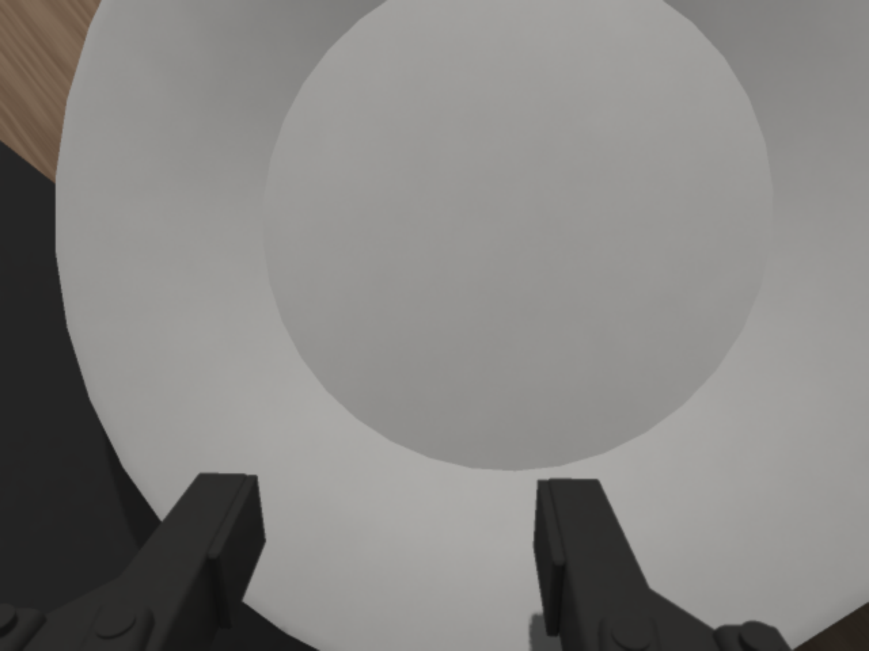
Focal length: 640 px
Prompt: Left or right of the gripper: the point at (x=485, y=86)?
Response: right

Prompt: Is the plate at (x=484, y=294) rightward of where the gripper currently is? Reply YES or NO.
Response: YES

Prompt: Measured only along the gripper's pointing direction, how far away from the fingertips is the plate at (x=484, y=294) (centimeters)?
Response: 4.0 cm

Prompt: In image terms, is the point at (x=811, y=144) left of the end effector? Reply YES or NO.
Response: NO

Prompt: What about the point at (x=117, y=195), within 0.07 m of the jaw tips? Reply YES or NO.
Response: NO

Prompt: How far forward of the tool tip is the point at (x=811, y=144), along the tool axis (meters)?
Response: 0.037 m

